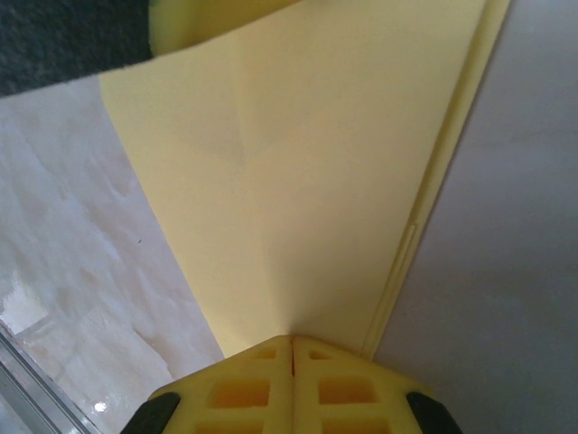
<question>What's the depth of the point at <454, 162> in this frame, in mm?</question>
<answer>The point at <454, 162> sits about 63 mm away.</answer>
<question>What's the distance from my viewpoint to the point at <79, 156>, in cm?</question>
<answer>About 12 cm from the camera.</answer>
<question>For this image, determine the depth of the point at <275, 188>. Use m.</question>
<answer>0.08 m.</answer>
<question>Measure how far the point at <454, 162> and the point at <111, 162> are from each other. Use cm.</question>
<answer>I'd say 10 cm.</answer>
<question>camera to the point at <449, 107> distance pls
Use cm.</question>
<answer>Roughly 6 cm.</answer>
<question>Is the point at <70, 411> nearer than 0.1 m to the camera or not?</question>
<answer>No</answer>
